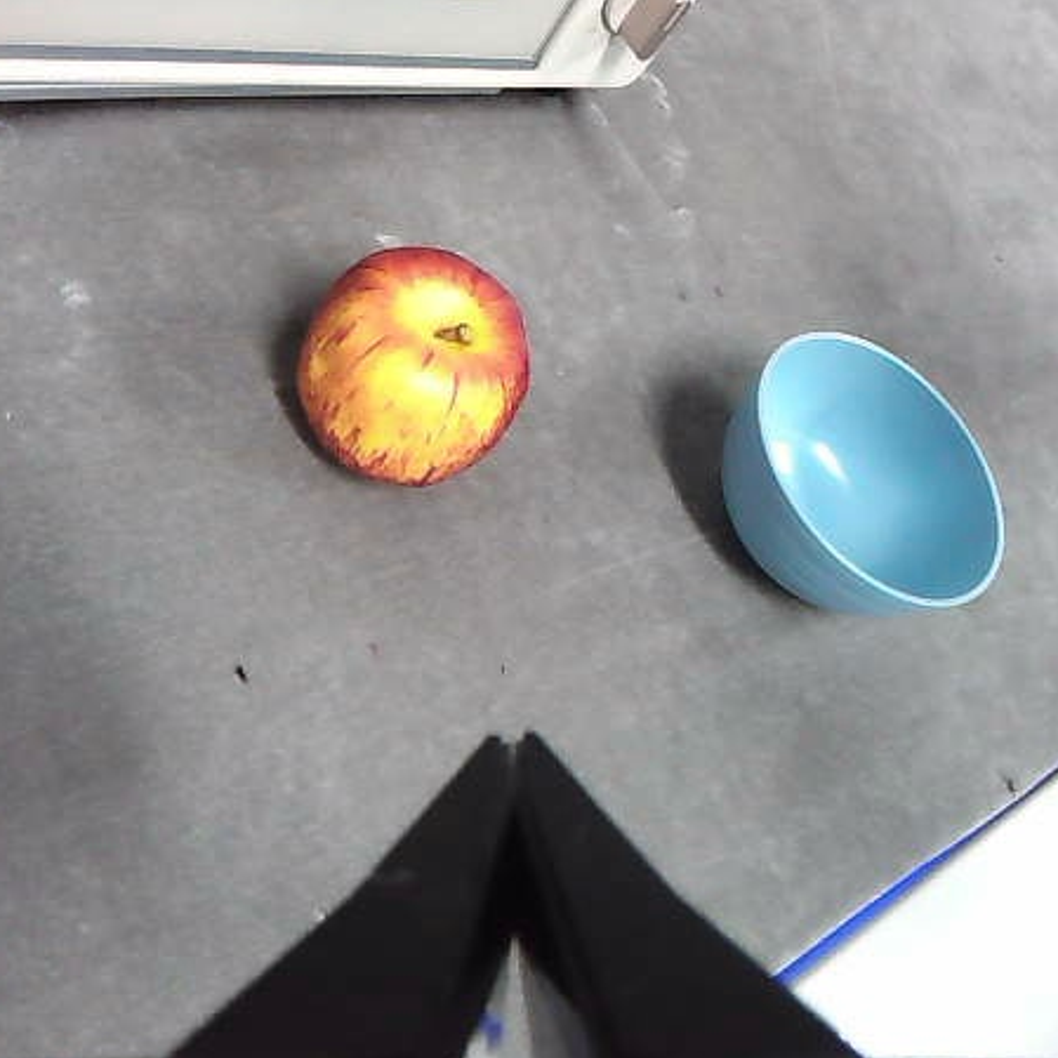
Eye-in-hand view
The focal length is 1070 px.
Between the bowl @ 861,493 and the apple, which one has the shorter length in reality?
apple
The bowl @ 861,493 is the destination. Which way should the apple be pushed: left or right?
right
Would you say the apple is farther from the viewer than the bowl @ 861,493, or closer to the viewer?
closer
